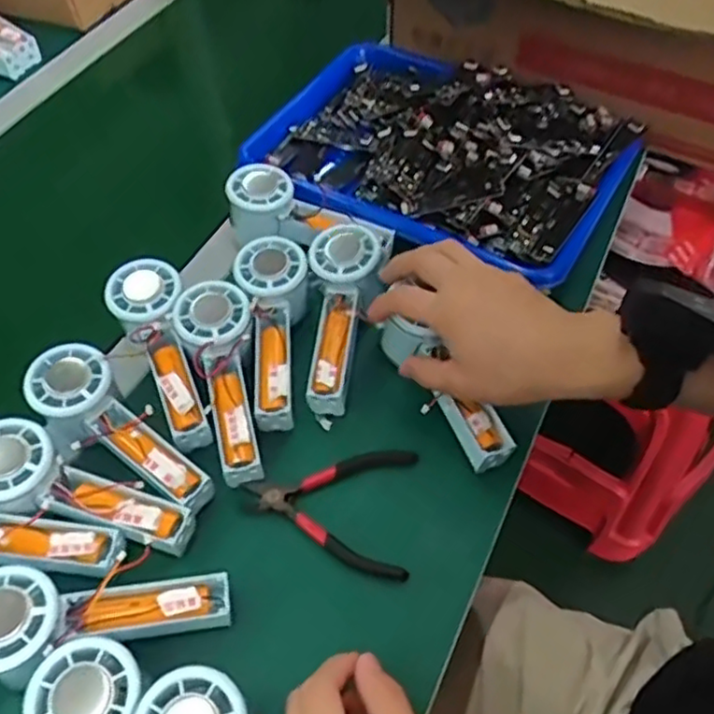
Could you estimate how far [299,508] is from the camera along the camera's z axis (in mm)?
462

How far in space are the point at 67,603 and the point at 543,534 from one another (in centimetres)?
98.3

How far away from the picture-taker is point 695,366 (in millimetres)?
400

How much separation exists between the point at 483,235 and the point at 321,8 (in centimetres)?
112.6

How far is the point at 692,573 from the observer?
0.827 meters

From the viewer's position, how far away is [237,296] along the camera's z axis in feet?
1.676

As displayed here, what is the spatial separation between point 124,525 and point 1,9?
745 mm

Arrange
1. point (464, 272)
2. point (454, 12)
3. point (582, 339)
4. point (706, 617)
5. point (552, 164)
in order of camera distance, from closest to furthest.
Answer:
point (582, 339), point (464, 272), point (552, 164), point (454, 12), point (706, 617)

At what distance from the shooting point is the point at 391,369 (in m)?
0.524

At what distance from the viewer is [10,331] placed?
110.4 cm

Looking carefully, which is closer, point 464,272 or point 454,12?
point 464,272

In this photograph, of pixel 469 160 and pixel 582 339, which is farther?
pixel 469 160

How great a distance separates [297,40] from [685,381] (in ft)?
4.602

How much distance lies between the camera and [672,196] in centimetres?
87.0

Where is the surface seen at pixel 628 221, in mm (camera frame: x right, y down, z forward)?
(324, -161, 800)

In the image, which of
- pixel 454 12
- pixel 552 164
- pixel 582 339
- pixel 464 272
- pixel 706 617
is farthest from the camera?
pixel 706 617

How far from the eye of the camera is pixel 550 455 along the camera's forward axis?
111.2 centimetres

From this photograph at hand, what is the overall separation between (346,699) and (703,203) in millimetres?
792

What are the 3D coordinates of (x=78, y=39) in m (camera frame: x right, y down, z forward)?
(-0.364, -0.414, 0.874)

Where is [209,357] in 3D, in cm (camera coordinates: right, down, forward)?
(-11.0, 0.0, 50.2)

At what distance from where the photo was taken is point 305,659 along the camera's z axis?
41.7cm

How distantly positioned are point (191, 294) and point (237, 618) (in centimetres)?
23.3

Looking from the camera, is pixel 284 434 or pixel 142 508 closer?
pixel 142 508
